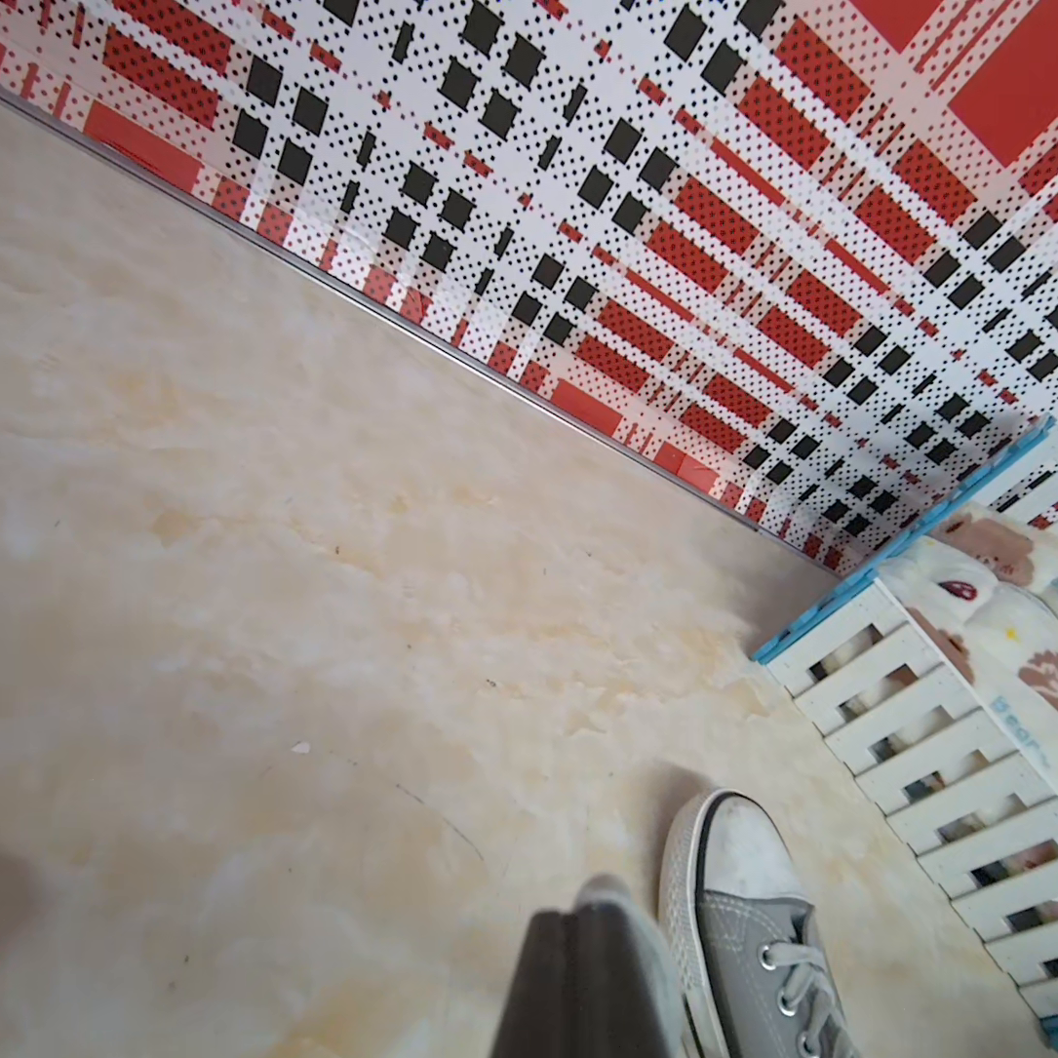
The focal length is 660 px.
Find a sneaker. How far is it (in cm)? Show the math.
Pixel: (771, 1054)
Edges: (685, 1033), (829, 974)
Apparent size = √((829 - 685)² + (1033 - 974)²) = 156 px
Real size ≈ 6.7 cm
Distance = focal length · real size / apparent size = 660 · 6.7 / 156 = 28.3 cm
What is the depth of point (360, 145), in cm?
46.0
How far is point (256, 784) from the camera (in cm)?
24.5
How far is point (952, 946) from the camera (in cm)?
42.0
